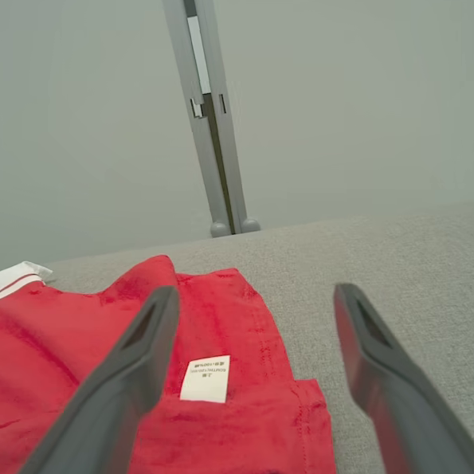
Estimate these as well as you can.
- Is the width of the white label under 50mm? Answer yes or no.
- Yes
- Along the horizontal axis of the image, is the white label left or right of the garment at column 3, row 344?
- Right
